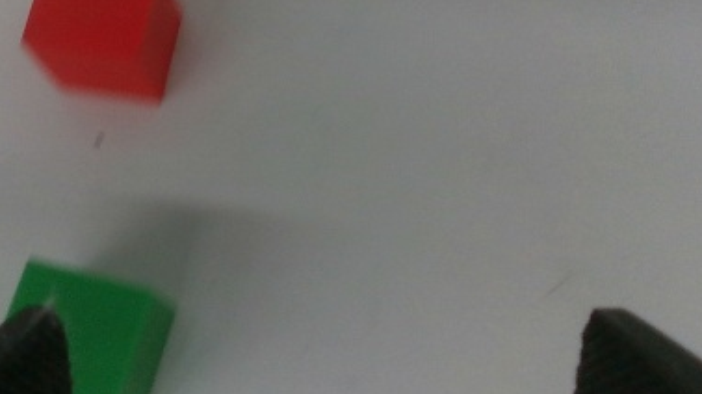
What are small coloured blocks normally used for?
They are normally used for stacking, building or sorting by colour.
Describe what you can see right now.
I see a red block and a green block on a plain pale grey surface, with the dark tips of my gripper at the lower left and lower right edges.
How far do the fingertips need to slide left or right to match up with the red cube at (103,23)? Give it in inches. No need to be exact. Spell it out.
Three inches to the left.
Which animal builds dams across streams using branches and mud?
The beaver
How far forward must the end effector still travel before its fingertips draw level with the red cube at (103,23)? Give it in inches. No need to be exact. Spell it out.
Nine inches.
Looking at this photo, what's the depth of the green cube at (97,342)? Give it in inches. No need to be exact. Spell it out.
Twelve inches.
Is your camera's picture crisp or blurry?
It is rather blurry, with soft edges on the objects.
